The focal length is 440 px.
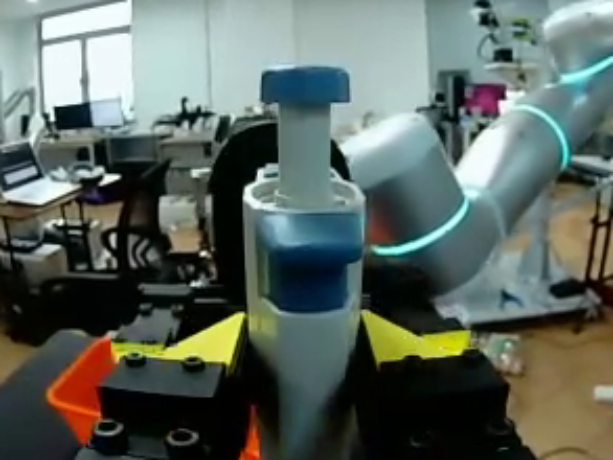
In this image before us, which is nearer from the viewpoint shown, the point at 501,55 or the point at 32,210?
the point at 32,210

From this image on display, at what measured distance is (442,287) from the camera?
38.9cm

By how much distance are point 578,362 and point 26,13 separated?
6.79 metres

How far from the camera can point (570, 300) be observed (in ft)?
6.49

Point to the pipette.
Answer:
[304, 320]

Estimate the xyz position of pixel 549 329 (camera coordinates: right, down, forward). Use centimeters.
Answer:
(118.7, 53.8, 194.1)

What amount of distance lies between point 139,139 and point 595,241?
4868mm

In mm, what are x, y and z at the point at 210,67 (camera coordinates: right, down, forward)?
(-1153, -1904, 4947)

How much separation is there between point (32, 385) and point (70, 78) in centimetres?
578.2

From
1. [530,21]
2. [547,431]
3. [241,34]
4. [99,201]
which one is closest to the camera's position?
[547,431]

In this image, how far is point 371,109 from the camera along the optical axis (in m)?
5.01

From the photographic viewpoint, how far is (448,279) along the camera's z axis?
1.265ft

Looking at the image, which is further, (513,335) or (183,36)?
(183,36)

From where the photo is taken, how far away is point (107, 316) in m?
1.30

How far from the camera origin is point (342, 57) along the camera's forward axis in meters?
4.87

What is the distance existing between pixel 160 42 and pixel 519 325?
16.204 feet

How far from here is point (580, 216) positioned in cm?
347.6

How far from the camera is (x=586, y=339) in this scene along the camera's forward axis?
5.866 ft
